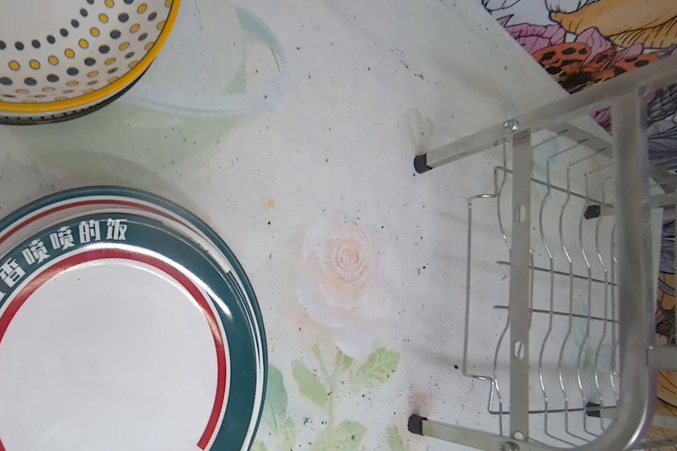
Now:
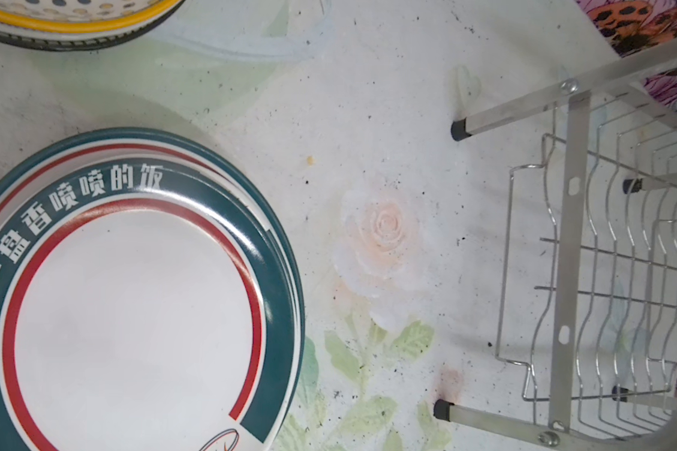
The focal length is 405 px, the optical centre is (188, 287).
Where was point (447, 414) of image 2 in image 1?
[420, 430]
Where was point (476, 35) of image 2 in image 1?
[426, 80]
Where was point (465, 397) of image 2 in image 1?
[435, 417]
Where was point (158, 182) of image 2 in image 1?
[123, 234]
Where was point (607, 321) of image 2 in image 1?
[568, 338]
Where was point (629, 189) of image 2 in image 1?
[590, 215]
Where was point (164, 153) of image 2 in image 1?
[128, 207]
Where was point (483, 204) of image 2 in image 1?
[441, 235]
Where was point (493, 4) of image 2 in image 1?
[440, 52]
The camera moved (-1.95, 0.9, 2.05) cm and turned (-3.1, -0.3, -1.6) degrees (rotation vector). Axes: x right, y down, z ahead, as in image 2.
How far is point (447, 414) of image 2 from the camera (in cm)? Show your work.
Match in image 1: (420, 430)
Lens distortion: small, but non-square pixels can throw off triangulation
Depth by eye ≈ 34.0 cm
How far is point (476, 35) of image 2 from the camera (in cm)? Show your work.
Match in image 1: (426, 80)
Lens distortion: small, but non-square pixels can throw off triangulation
Depth by eye ≈ 36.6 cm
